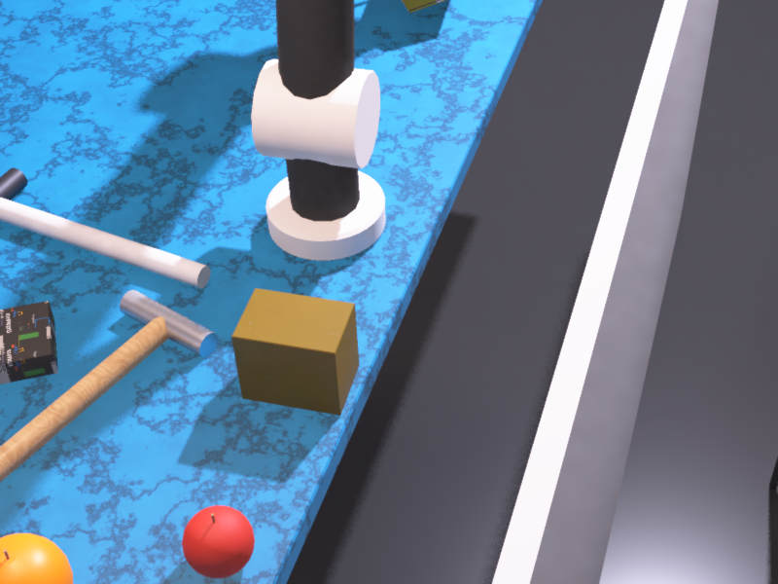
how far apart point <38, 310> and the box located at <297, 350>
Use m.
Answer:
0.30
Nearer to camera: the hammer located at <108, 374>, or point <572, 184>?
Answer:
hammer located at <108, 374>
What's the distance to the box located at <297, 350> from the camera position, in m?
Answer:
1.07
